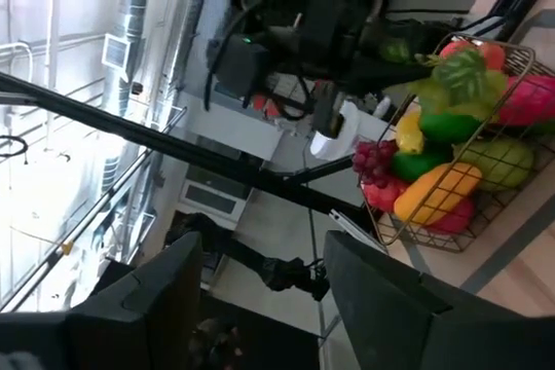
(1) Cutting the print down the middle and keeping only the left piece, would you still have most of the produce at (x=445, y=191)? Answer in JSON.
Solution: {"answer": "no"}
(2) From the wrist camera's view, if the gripper slides left, is it moving away from or toward the produce at (x=445, y=191)? Answer in JSON.
Solution: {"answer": "away from"}
